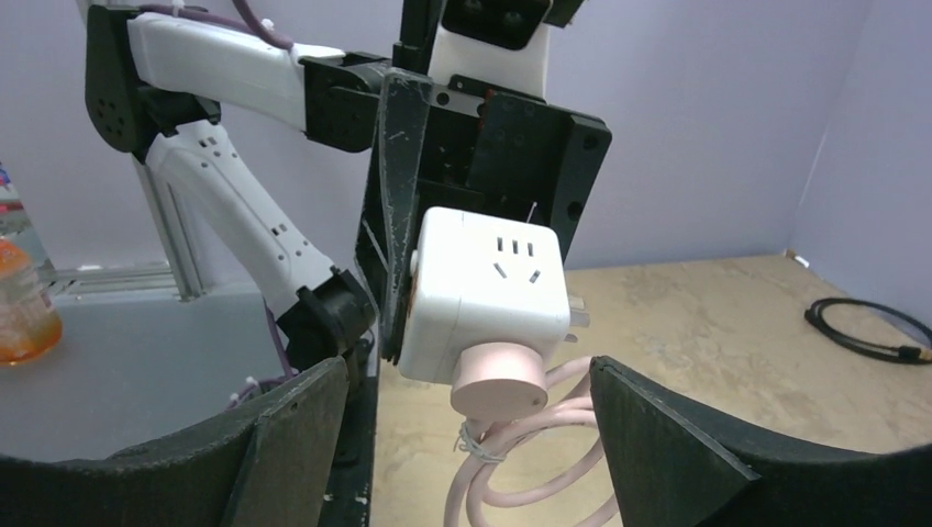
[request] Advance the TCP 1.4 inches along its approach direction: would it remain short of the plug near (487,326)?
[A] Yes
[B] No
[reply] [B]
